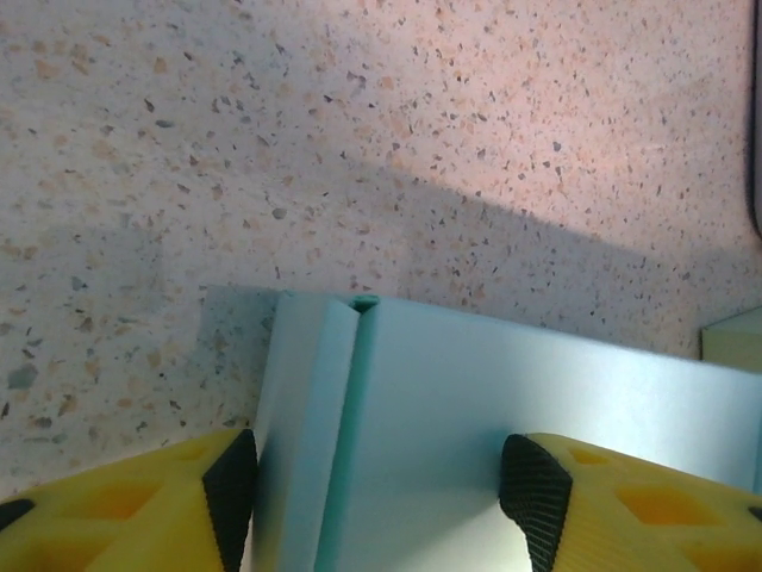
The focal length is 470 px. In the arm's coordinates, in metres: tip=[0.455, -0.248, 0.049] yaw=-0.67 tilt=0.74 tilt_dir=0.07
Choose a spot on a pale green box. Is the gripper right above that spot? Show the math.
Pale green box: pixel (731, 342)
Where the gripper would land: (387, 455)
Error right in the picture ≈ 0.202 m
Error up in the picture ≈ 0.009 m
Picture right, in the arm's axes = (cos(yaw), sin(yaw)) = (cos(-0.67), sin(-0.67)) = (0.784, -0.621)
Picture up, in the arm's axes = (-sin(yaw), cos(yaw)) = (0.621, 0.784)
Move = error right · picture right + error up · picture up = 0.202 · (0.784, -0.621) + 0.009 · (0.621, 0.784) = (0.164, -0.118) m
Goal = tip + move = (0.455, -0.248) + (0.164, -0.118) = (0.619, -0.366) m
Distance to move = √(0.164² + (-0.118)²) = 0.202 m
Lined up (within 0.02 m)? 0.202 ≥ 0.02, so no
